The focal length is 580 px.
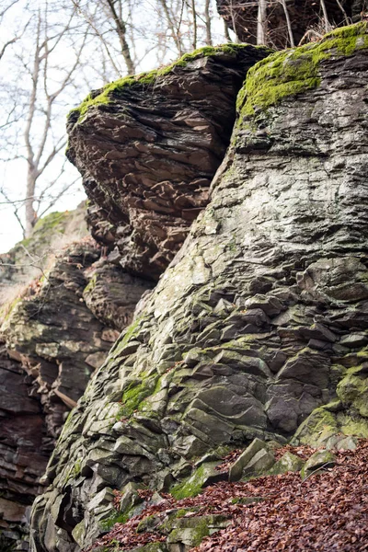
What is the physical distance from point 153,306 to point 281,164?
4.47m

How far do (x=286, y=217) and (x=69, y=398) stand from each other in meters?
8.77

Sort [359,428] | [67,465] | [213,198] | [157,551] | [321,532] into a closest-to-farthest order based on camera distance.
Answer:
[321,532] < [157,551] < [359,428] < [67,465] < [213,198]

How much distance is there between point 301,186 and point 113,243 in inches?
316

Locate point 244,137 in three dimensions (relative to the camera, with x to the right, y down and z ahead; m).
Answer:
(1.45, -3.34, 14.06)

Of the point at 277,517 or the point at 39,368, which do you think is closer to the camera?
the point at 277,517

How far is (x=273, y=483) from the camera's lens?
911 centimetres

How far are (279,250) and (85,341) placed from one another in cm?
836

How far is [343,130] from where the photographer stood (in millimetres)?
13109

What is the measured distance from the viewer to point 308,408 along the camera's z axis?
1095 cm

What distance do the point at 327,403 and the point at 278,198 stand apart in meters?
4.67

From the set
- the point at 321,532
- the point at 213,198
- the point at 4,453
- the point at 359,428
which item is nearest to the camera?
the point at 321,532

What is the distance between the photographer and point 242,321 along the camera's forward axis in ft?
39.1

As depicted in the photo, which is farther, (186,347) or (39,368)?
(39,368)

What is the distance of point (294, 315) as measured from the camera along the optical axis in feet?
38.3

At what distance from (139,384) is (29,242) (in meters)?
14.9

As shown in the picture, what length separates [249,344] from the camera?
11.6 meters

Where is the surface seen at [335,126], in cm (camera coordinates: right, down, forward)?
(344, -339, 1323)

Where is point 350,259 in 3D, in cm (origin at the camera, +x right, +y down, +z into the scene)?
(339, -33, 1183)

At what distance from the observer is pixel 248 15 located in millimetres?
19312

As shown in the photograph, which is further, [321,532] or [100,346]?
[100,346]

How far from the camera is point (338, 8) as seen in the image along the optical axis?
17625 millimetres

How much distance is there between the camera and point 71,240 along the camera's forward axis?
2161cm
